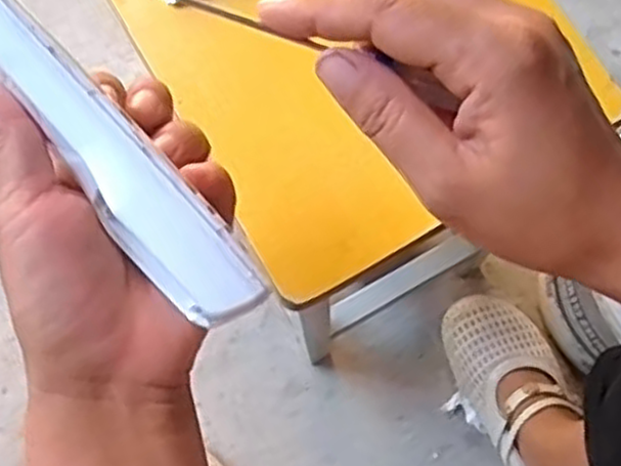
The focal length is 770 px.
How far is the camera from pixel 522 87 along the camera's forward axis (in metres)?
0.235

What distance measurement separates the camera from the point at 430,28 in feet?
0.784

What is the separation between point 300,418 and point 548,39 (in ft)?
2.094

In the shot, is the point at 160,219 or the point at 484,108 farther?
the point at 160,219

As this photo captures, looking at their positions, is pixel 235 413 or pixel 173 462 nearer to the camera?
pixel 173 462

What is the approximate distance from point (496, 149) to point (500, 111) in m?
0.012

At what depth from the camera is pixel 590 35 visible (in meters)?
0.916

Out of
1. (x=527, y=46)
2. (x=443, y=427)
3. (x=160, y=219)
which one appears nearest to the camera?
(x=527, y=46)

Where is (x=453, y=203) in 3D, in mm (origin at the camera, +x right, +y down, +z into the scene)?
(47, -10, 250)

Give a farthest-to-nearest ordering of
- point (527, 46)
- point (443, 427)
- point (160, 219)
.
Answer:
1. point (443, 427)
2. point (160, 219)
3. point (527, 46)

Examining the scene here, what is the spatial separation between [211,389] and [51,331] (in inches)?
22.34

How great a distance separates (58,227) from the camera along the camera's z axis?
27.7cm

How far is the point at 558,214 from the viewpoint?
0.803 feet

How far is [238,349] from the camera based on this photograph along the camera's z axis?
0.840 meters

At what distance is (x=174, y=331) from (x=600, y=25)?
31.28 inches

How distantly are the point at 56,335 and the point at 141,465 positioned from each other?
0.055 metres

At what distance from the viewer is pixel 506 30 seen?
0.235 meters

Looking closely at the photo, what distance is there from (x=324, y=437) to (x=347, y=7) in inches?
24.95

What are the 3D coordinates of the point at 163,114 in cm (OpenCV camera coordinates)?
(-5.8, -4.7, 30.6)

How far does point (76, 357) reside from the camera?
27.4 centimetres

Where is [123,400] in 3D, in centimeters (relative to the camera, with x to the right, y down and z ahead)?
(-6.7, 6.0, 28.1)

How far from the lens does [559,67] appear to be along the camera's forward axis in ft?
0.794

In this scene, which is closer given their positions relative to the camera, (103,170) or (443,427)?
(103,170)
